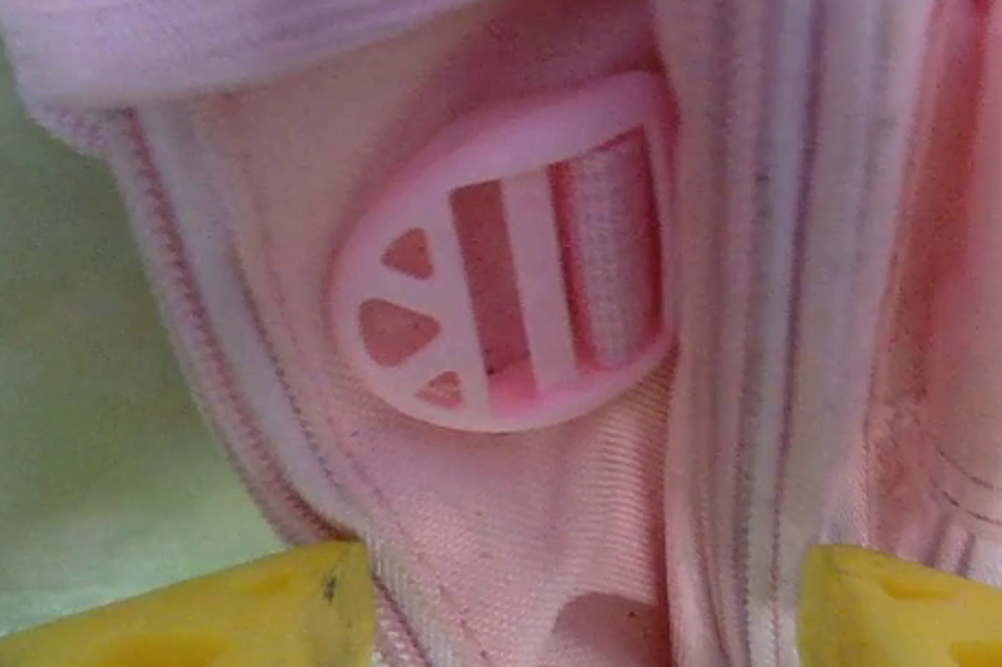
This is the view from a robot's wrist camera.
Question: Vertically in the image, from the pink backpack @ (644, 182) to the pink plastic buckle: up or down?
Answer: Down

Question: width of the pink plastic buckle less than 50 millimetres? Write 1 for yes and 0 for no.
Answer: 1

